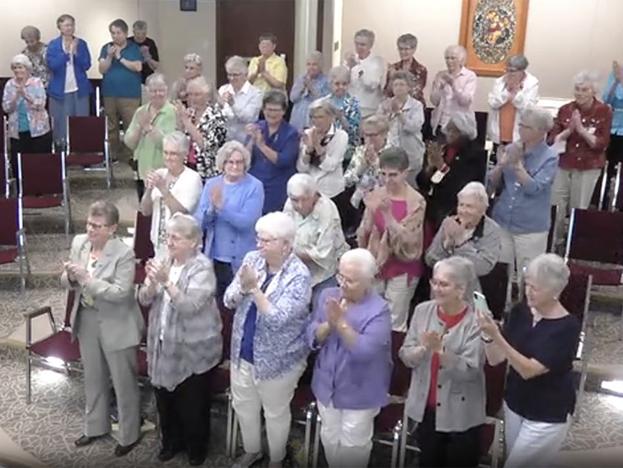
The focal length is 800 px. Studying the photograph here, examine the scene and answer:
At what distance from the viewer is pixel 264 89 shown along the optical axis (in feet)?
23.5

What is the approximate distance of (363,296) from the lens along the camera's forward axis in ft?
12.2

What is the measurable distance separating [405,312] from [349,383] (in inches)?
37.3

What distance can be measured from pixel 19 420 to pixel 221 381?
1.37 meters

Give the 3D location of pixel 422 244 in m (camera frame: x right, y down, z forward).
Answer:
(0.62, 0.06, 4.47)

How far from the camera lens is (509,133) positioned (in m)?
6.71

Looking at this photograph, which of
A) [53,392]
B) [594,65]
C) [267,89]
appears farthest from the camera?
[594,65]

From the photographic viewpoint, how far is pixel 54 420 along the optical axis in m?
4.90

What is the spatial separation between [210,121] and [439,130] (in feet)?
6.91

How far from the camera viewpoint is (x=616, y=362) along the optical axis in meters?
5.10

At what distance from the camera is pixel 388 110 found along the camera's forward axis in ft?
19.7

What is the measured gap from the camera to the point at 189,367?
165 inches

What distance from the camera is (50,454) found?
4.58 metres

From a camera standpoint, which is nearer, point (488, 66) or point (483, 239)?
point (483, 239)

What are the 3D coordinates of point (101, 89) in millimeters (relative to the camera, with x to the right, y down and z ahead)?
(-2308, -1591, 8837)

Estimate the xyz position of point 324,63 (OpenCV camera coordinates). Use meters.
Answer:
(0.16, -2.10, 9.88)

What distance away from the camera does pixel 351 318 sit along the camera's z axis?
3.69 metres

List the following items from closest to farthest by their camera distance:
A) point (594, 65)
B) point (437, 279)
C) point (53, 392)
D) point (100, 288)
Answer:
point (437, 279) < point (100, 288) < point (53, 392) < point (594, 65)

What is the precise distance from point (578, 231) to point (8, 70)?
7128mm

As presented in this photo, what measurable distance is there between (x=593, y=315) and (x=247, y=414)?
9.43ft

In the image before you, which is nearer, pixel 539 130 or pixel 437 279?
pixel 437 279

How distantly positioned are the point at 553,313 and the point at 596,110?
111 inches

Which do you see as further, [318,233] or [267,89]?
[267,89]
